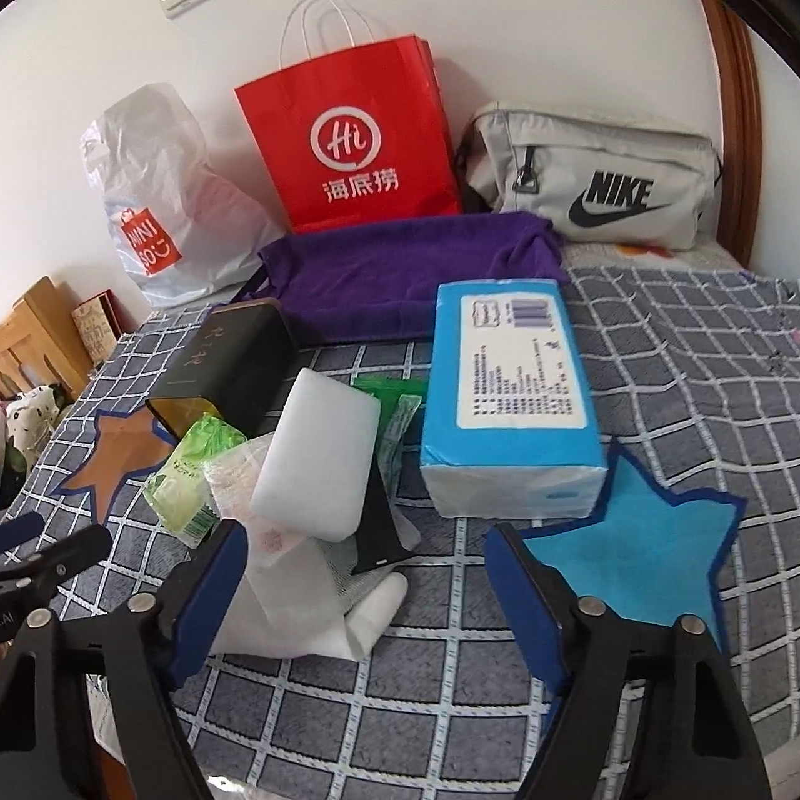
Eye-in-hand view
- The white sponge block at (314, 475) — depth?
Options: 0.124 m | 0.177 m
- 0.177 m
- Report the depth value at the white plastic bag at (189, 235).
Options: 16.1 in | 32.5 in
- 16.1 in
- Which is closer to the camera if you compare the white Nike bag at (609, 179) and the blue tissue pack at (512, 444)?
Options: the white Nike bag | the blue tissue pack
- the blue tissue pack
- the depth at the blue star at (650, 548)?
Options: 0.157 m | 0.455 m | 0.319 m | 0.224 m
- 0.157 m
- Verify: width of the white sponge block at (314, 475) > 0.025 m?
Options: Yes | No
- Yes
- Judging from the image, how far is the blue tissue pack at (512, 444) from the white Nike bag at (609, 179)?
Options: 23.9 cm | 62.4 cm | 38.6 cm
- 38.6 cm
